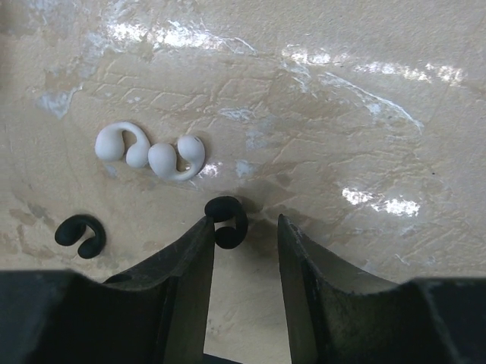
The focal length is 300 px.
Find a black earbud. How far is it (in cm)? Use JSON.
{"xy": [70, 231], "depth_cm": 17.0}
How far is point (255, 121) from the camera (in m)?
0.144
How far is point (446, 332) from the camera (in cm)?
3.0
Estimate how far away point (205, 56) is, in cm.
14.1
